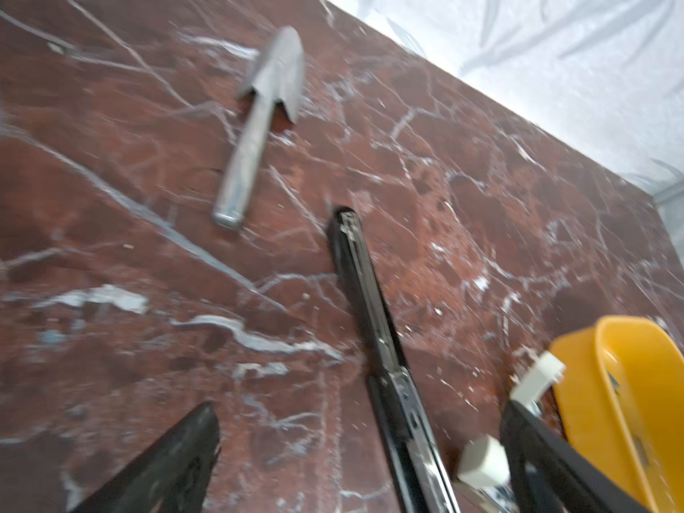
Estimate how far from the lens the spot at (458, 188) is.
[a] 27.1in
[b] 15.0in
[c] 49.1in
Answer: [b]
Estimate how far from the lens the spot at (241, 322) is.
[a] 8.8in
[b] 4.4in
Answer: [a]
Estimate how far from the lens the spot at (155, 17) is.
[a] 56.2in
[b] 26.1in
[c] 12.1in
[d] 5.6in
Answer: [c]
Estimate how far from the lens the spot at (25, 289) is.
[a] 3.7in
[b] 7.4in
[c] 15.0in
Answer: [b]
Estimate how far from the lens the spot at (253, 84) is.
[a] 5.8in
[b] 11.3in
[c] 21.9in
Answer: [b]
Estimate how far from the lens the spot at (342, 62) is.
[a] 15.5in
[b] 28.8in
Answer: [a]
